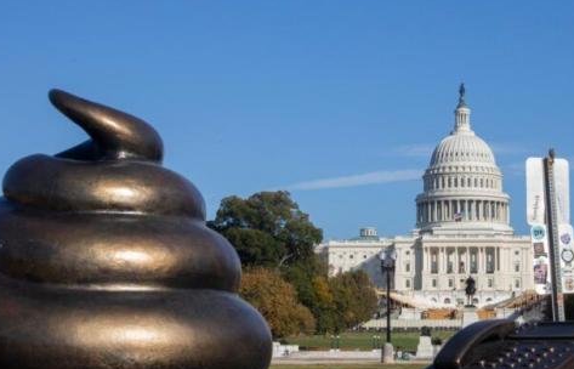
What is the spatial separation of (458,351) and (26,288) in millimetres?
2289

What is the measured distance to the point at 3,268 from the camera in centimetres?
666

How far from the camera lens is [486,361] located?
6.35 m

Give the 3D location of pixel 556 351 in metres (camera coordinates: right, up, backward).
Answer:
(1.37, -0.85, -6.27)

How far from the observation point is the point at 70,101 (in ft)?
24.0

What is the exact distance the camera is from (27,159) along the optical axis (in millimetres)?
7327

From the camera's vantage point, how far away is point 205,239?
23.3ft

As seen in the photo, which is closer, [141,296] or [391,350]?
[141,296]

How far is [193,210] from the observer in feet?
24.2

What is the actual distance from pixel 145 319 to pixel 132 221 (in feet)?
2.31

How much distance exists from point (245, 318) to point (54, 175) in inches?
53.8

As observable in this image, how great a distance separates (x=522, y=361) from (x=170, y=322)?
183 cm

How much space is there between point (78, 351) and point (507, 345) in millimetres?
2258

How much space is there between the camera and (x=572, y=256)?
1637 centimetres

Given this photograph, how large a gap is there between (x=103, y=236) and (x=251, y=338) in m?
1.03

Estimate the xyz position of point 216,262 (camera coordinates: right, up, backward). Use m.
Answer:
(-0.41, -0.45, -7.11)

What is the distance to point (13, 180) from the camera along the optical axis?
7244 millimetres

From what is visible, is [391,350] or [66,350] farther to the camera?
[391,350]

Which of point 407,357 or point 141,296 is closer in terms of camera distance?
point 141,296

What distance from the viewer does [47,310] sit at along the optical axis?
6.35 metres

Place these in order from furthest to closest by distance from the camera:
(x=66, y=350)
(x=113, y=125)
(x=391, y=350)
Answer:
(x=391, y=350)
(x=113, y=125)
(x=66, y=350)

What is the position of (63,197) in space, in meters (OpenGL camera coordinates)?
(-1.26, -0.07, -6.97)

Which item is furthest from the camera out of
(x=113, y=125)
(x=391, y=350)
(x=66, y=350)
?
(x=391, y=350)
